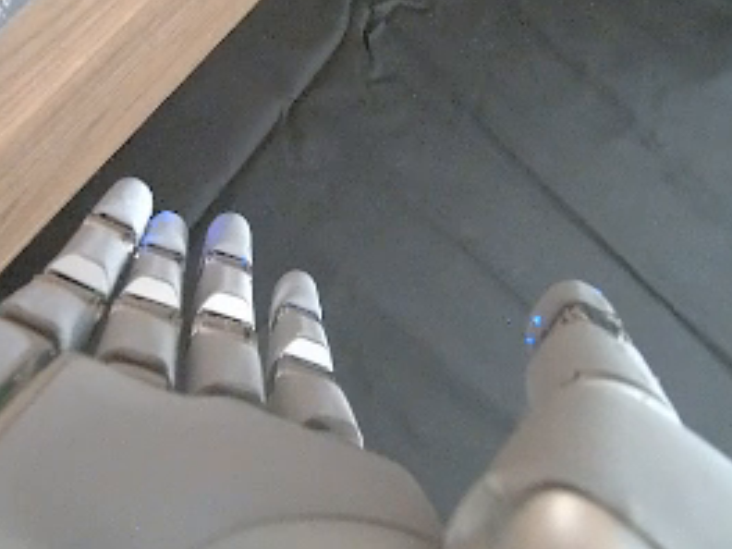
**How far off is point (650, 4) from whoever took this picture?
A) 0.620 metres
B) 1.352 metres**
A

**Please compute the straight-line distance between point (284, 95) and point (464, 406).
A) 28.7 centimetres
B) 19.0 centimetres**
A

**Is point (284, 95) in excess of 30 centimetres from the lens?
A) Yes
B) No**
A

